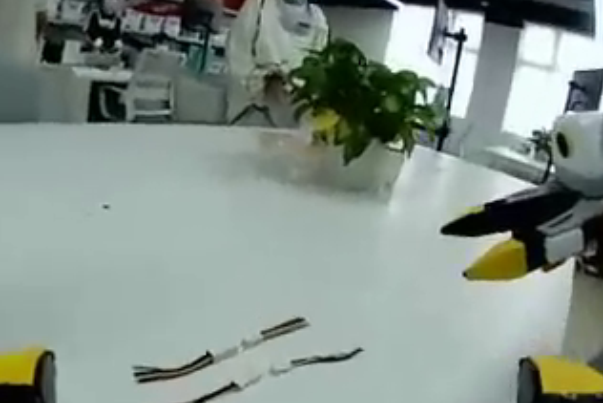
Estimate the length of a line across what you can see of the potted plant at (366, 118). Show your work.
True size ≈ 32.6 cm
Edges: (301, 63), (407, 153)
Size in the image = √((407 - 301)² + (153 - 63)²) = 139 px
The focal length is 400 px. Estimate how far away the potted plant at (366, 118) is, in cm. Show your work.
Distance = focal length · true size / size in the image = 400 · 32.6 / 139 = 93.8 cm
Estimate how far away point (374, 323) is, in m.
0.402
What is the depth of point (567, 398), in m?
0.071
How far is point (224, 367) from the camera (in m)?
0.296
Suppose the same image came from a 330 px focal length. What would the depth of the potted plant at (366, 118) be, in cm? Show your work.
Distance = focal length · true size / size in the image = 330 · 32.6 / 139 = 77.4 cm
